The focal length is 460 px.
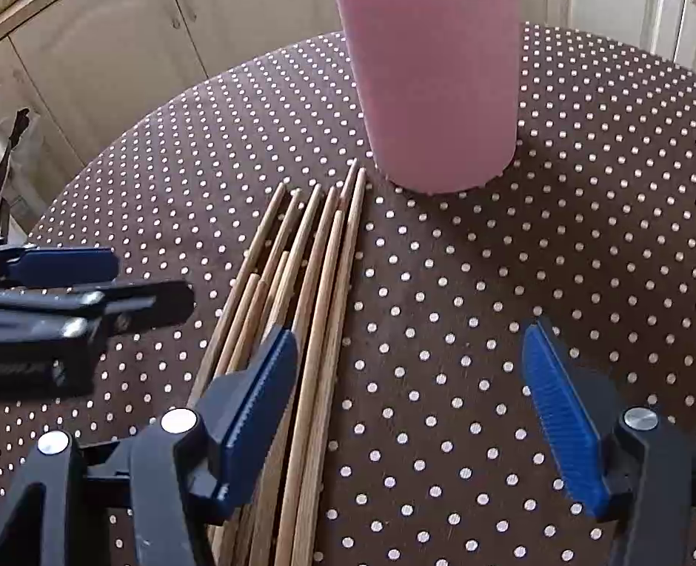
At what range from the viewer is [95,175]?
30.8cm

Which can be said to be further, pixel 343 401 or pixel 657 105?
pixel 657 105

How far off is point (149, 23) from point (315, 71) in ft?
2.995

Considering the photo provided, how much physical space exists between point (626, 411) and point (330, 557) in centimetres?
11.5

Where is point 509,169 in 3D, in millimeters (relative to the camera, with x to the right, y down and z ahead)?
(81, -57, 215)

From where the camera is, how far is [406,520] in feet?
0.465

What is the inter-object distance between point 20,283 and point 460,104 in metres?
0.221

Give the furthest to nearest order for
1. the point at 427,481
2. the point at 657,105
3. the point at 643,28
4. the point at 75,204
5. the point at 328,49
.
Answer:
1. the point at 643,28
2. the point at 328,49
3. the point at 75,204
4. the point at 657,105
5. the point at 427,481

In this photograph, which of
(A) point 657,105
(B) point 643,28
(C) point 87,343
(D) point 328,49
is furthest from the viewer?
(B) point 643,28

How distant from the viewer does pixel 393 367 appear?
17.4 cm

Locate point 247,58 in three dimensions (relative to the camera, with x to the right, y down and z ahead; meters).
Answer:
(-0.293, -0.604, 1.130)

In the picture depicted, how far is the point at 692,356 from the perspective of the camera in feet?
0.461

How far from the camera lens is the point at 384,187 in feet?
0.747

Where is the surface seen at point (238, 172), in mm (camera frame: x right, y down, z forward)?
(-66, -64, 263)

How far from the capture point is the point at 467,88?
0.173 m

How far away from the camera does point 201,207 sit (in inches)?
9.99

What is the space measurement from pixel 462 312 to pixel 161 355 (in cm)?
13.9

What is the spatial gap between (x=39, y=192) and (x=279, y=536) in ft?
4.193

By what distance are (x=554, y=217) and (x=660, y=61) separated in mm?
182

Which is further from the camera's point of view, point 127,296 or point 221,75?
point 221,75

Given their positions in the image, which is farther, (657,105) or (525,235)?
(657,105)

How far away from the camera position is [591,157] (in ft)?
0.679

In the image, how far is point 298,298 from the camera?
20.2 centimetres
